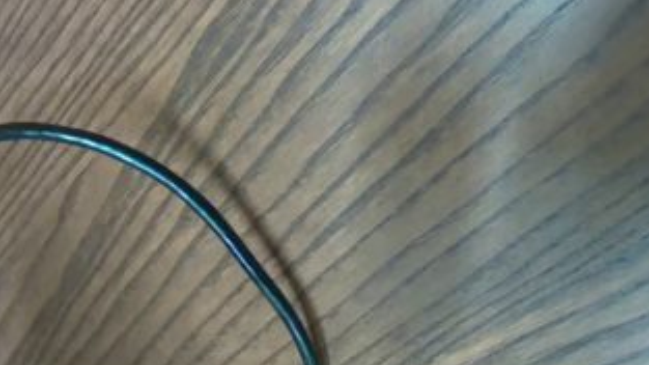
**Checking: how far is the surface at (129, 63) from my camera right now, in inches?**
8.5

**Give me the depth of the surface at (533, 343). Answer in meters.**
0.183

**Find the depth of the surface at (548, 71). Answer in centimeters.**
16.0

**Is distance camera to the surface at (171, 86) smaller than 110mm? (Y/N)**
N

